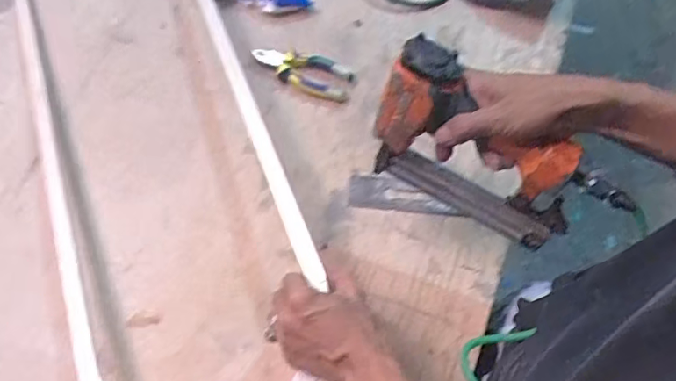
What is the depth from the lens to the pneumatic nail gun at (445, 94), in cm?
53.5
